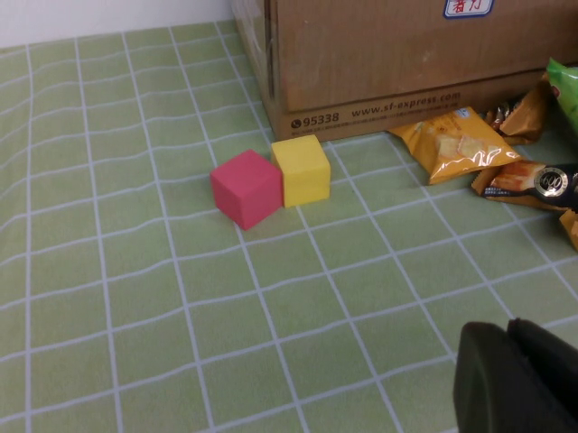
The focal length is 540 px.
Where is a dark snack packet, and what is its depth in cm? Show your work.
Pixel: (533, 184)
Opposite edges: (524, 204), (527, 160)
Size in the image = sqrt((527 - 524)**2 + (204 - 160)**2) = 44 px
Real size ~ 3.3 cm
Depth = focal length * real size / size in the image = 540 * 3.3 / 44 = 40.5 cm
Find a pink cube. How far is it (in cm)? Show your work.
Pixel: (247, 182)
Opposite edges: (229, 160), (266, 216)
Size in the image = sqrt((266 - 229)**2 + (216 - 160)**2) = 67 px
Real size ~ 5.0 cm
Depth = focal length * real size / size in the image = 540 * 5.0 / 67 = 40.3 cm
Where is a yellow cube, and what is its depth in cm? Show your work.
Pixel: (302, 161)
Opposite edges: (295, 138), (309, 202)
Size in the image = sqrt((309 - 295)**2 + (202 - 138)**2) = 66 px
Real size ~ 5.0 cm
Depth = focal length * real size / size in the image = 540 * 5.0 / 66 = 40.9 cm
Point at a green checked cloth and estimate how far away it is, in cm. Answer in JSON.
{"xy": [155, 317], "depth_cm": 35.6}
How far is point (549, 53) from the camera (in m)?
0.45
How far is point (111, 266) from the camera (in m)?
0.39
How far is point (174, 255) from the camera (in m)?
0.39
